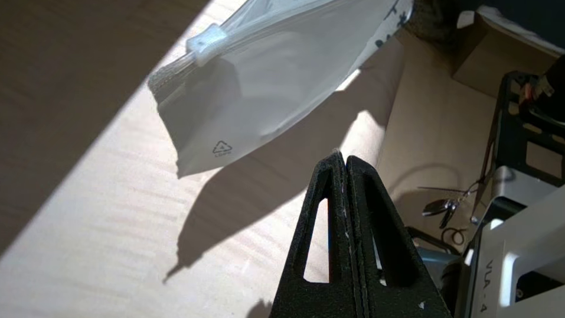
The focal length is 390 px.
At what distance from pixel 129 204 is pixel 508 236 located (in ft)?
1.283

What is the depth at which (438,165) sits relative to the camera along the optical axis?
53.52 inches

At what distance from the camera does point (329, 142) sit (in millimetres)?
336

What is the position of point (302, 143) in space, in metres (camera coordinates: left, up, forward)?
(-0.018, 0.013, 0.329)

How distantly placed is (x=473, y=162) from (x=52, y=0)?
1403mm

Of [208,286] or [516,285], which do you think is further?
[516,285]

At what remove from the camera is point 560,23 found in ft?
4.018

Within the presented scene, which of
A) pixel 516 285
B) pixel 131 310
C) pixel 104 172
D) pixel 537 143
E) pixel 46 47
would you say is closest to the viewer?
pixel 131 310

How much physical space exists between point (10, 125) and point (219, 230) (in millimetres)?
169

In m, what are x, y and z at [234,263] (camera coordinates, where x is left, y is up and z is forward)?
(0.033, -0.073, 0.266)

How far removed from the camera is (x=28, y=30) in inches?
13.26

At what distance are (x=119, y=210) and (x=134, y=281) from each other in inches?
2.02

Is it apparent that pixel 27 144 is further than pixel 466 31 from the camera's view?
No

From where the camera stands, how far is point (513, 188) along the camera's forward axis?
0.486 meters

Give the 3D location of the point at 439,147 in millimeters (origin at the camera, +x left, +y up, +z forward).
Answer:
(-592, 44, 1403)

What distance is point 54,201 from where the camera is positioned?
26.6 centimetres

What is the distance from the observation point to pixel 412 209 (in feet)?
4.064

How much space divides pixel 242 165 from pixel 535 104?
500 mm

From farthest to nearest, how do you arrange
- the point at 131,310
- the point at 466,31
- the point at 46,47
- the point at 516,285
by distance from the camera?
the point at 466,31 > the point at 516,285 > the point at 46,47 > the point at 131,310

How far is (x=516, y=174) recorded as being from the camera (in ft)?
1.641

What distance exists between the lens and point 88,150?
0.290m

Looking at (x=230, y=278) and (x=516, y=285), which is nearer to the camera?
(x=230, y=278)

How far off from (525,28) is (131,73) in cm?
141.4
